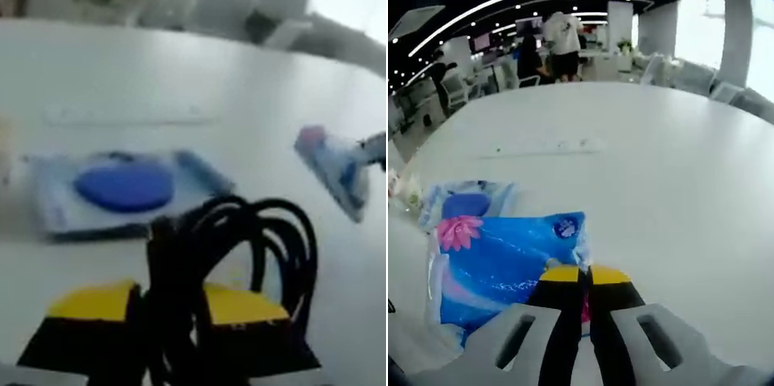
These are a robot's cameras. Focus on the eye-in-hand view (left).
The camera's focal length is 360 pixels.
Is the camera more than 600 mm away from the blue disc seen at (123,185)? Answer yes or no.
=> No.
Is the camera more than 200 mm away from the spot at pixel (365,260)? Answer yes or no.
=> Yes.
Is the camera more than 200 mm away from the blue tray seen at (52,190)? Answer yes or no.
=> Yes.
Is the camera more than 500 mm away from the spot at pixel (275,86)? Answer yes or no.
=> Yes.
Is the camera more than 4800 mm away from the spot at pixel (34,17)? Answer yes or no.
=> No.
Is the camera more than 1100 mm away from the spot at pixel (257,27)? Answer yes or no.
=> Yes.
